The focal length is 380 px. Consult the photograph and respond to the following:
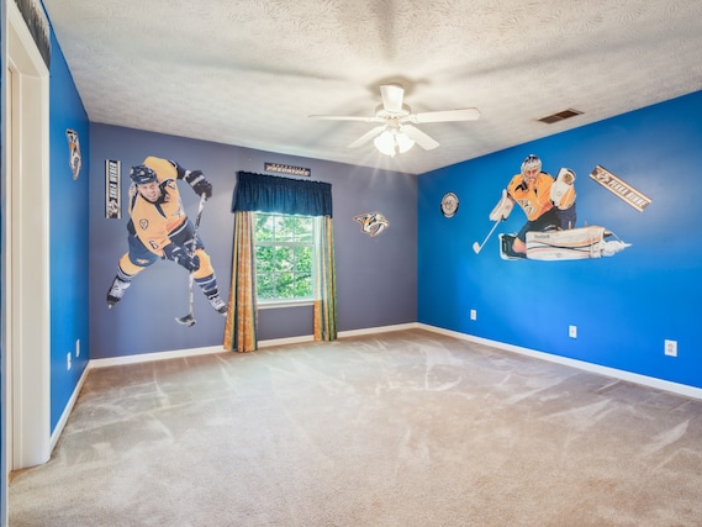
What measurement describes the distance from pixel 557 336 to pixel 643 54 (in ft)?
9.27

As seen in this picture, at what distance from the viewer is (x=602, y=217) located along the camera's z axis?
373 centimetres

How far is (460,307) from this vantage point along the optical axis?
5.41m

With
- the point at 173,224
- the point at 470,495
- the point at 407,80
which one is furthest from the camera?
the point at 173,224

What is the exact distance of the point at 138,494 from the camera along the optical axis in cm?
189

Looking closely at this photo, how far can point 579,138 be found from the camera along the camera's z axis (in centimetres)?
394

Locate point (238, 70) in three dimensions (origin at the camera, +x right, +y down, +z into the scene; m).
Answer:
(-0.84, -1.45, 2.85)

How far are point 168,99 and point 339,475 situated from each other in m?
3.34

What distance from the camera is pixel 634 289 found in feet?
11.5

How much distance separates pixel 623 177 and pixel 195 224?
462 centimetres

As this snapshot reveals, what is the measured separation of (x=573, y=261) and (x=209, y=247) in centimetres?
419

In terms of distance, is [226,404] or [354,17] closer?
[354,17]

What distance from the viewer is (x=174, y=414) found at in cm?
283

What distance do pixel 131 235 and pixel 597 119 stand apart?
5.06m

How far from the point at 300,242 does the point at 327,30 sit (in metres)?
3.26

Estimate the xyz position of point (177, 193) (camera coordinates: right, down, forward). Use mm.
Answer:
(-2025, -821, 4432)

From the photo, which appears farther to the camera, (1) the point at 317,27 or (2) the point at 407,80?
(2) the point at 407,80

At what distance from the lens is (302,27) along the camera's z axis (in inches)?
90.3

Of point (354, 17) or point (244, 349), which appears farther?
point (244, 349)

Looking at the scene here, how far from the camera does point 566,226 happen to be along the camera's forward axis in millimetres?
4058

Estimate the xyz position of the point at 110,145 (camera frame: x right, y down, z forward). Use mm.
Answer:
(-2583, -1274, 4103)

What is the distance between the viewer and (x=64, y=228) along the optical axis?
278 cm

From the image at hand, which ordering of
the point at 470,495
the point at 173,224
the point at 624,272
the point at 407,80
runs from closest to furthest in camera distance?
1. the point at 470,495
2. the point at 407,80
3. the point at 624,272
4. the point at 173,224
